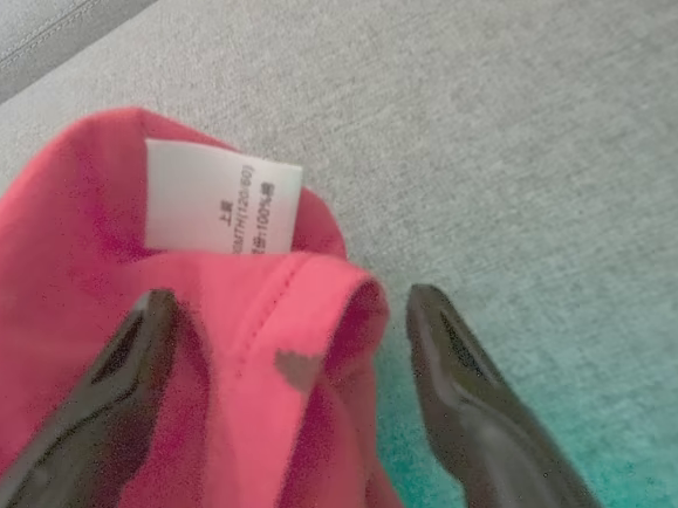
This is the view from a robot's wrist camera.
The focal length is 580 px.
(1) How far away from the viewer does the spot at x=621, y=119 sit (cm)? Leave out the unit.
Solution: 14.2
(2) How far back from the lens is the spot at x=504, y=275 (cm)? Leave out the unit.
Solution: 13.4
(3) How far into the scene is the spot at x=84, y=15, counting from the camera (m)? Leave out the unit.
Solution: 0.433
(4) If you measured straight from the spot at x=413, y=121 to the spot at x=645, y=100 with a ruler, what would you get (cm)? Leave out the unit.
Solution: 5.6
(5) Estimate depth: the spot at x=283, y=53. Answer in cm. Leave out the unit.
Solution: 20.5
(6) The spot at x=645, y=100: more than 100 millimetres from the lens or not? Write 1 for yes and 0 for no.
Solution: 1
